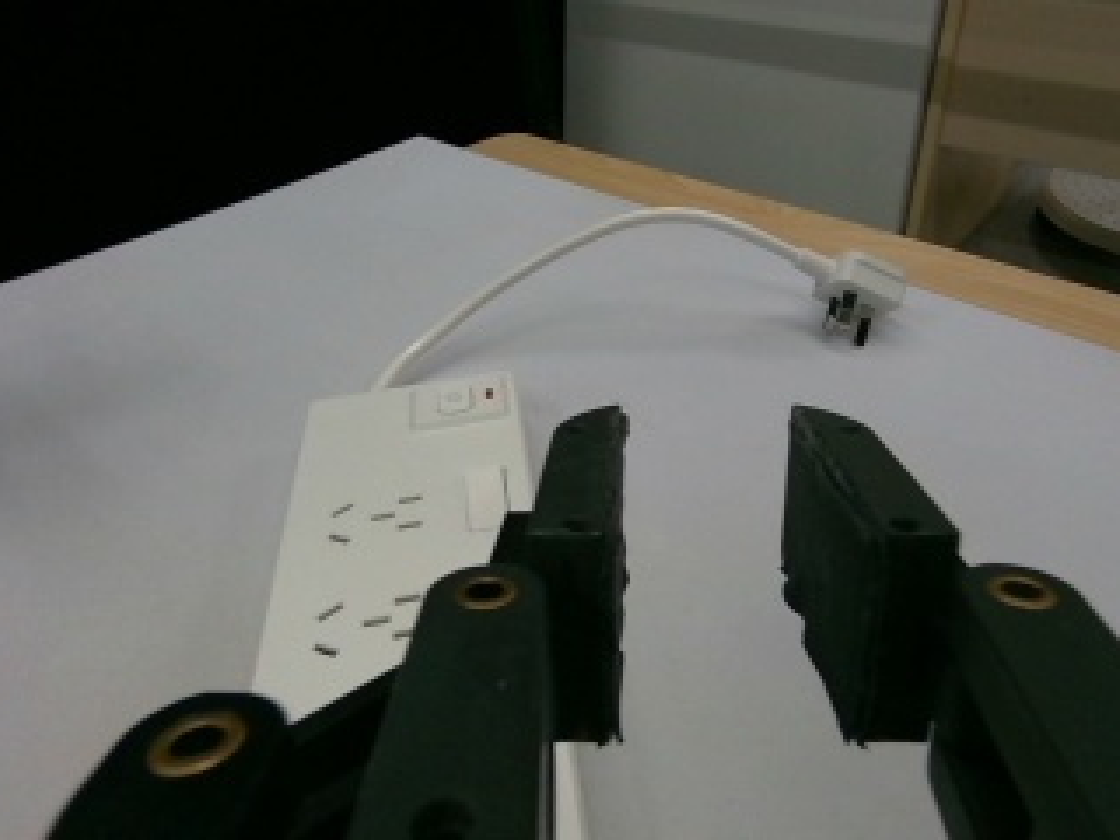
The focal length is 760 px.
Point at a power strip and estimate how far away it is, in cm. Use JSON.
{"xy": [411, 470], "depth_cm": 27.4}
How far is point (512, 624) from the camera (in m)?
0.07
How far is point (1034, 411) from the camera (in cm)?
32.2
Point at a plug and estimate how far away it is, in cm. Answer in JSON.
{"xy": [859, 281], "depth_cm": 35.1}
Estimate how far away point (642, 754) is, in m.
0.21
